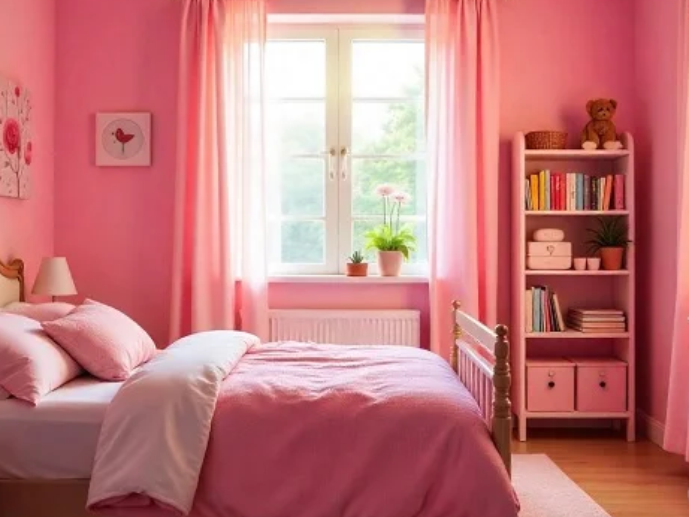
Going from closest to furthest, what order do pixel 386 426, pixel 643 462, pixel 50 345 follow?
pixel 386 426 < pixel 50 345 < pixel 643 462

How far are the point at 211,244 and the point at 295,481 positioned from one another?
2.37m

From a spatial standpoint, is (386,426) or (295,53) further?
(295,53)

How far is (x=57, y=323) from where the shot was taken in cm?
320

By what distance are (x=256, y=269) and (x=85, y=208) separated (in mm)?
1158

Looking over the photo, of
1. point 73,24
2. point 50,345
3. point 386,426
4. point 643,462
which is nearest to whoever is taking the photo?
point 386,426

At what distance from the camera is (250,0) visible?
4699 millimetres

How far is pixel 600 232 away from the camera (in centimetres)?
481

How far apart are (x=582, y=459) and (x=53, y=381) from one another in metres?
2.73

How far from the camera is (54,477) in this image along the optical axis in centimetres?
271

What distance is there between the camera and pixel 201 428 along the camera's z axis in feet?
8.47

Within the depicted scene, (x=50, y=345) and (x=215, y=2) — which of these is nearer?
(x=50, y=345)

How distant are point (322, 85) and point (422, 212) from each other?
3.36ft

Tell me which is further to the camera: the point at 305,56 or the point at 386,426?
the point at 305,56

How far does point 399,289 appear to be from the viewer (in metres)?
4.92

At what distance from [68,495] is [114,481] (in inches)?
11.8

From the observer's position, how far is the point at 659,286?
178 inches

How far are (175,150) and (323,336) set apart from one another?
146cm

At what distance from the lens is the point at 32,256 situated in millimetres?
4509

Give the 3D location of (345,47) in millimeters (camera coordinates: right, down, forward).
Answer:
(9, -1329, 4980)

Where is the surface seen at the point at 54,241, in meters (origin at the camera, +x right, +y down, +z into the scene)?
(-1.79, -0.11, 4.89)

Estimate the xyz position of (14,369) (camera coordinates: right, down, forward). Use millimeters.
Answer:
(-1189, 401, 2843)

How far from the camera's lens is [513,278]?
4.79 m
